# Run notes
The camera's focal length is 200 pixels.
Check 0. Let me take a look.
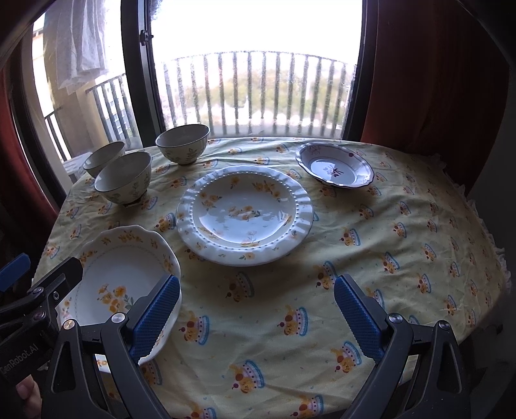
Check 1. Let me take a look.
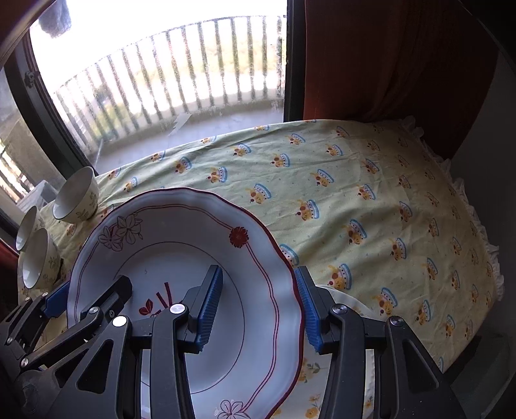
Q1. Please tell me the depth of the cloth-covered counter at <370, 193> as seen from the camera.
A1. 0.306 metres

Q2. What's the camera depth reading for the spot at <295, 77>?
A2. 0.446 metres

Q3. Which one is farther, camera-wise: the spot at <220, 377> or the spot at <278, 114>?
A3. The spot at <278, 114>

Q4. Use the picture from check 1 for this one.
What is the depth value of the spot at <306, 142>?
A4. 0.381 metres

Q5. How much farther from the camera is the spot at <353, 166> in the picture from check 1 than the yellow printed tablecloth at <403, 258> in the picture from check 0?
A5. 0.076 metres

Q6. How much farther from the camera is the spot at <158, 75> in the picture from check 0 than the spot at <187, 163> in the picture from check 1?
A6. 0.133 metres

